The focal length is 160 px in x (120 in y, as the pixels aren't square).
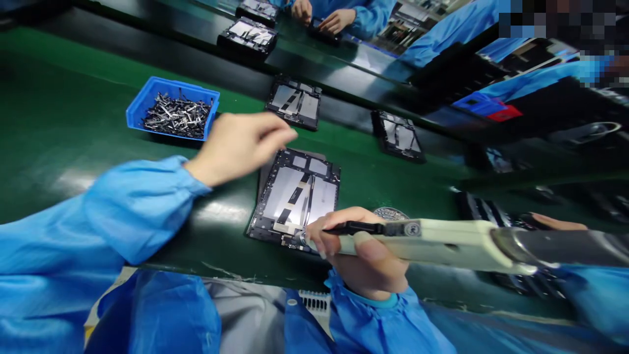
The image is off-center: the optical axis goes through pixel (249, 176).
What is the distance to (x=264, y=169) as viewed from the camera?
0.988ft

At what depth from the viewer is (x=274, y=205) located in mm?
267

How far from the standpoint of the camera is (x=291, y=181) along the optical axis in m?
0.299

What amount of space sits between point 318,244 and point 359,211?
2.35 inches

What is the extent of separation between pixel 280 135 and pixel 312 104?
38.3 cm

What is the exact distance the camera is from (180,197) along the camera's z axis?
14.1 centimetres

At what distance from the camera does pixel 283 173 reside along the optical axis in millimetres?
302

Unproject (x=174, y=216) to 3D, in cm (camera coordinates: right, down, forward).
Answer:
(-7.7, 5.4, 15.9)

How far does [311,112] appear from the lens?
1.417 feet

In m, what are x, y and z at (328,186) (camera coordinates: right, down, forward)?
(0.160, 0.026, 0.318)

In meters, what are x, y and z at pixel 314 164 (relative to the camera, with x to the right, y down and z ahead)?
(0.138, -0.036, 0.335)

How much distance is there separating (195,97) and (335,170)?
35.2cm

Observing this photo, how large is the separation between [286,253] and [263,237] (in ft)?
0.177

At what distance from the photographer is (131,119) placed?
241mm

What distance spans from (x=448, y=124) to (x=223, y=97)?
1100 millimetres

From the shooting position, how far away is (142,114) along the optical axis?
26.1cm

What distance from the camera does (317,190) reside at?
0.306m
